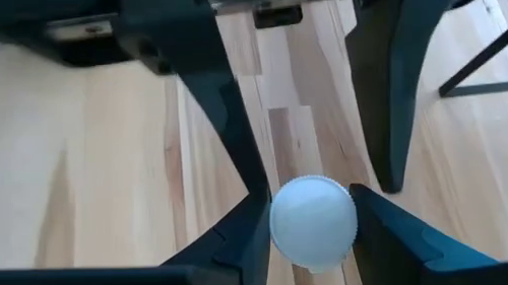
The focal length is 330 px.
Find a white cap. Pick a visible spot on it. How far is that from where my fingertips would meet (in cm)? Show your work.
Where the fingertips would meet: pixel (313, 197), depth ≈ 10.9 cm
White cap: pixel (313, 219), depth ≈ 9.3 cm
Ahead = object depth − fingertip depth = 9.3 − 10.9 = -1.6 cm
Right of the fingertips ≈ -0.1 cm
Down from the fingertips ≈ 0.4 cm
Distance = √(ahead² + right² + down²) = √((-1.6)² + (-0.1)² + 0.4²) = 1.7 cm
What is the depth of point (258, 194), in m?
0.10
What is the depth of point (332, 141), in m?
0.33
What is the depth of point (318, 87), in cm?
34.7
